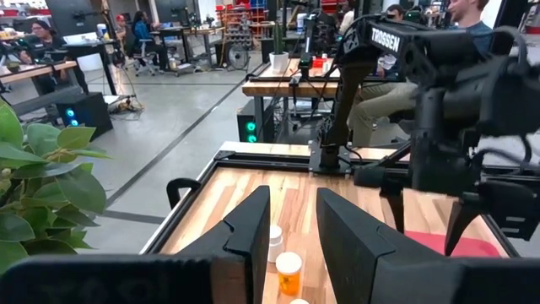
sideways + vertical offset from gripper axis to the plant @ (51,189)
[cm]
left 16.8 / down 3.4
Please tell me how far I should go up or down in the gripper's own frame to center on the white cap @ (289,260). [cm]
down 28.8
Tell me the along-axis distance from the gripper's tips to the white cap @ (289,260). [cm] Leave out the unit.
29.7
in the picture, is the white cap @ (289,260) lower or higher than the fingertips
lower
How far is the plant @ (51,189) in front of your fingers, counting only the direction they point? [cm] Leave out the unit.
7.6
